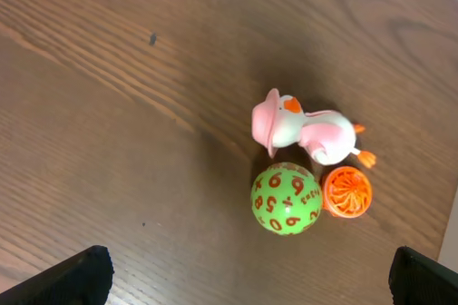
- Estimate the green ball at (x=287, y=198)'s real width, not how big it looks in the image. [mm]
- around 61 millimeters
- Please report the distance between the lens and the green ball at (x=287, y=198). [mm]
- around 245 millimeters
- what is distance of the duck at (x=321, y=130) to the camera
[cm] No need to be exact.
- around 28 centimeters
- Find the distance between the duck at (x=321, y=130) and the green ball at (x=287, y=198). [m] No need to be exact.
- around 0.08 meters
